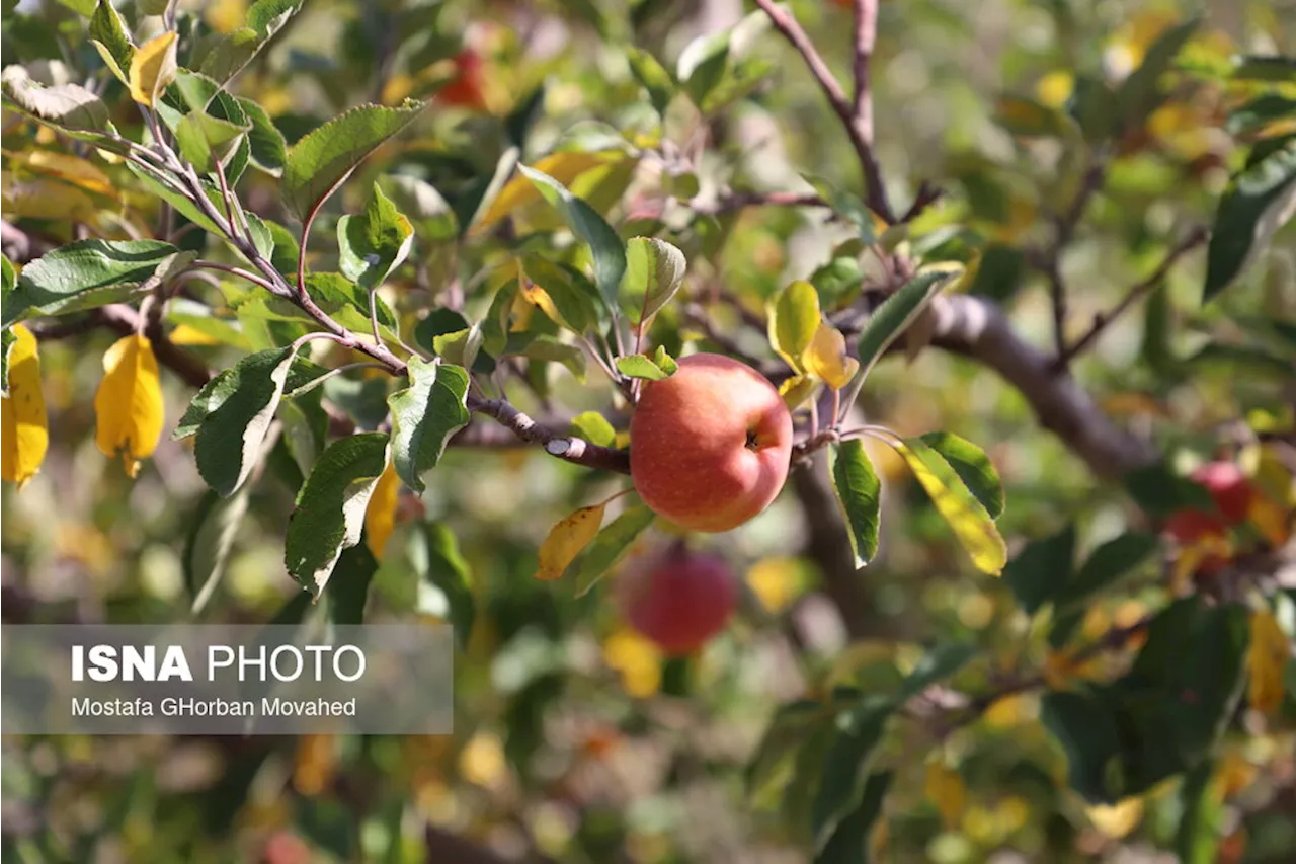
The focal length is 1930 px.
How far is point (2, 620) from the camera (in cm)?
130.9
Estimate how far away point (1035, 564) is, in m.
1.070
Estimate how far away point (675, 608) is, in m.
1.356
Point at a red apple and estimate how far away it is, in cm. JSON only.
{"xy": [709, 444], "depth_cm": 76.7}
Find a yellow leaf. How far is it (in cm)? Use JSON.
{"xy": [129, 402], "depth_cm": 83.6}
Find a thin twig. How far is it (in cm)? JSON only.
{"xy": [1132, 296], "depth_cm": 105.2}
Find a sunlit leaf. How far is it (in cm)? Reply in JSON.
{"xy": [333, 507], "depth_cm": 74.6}
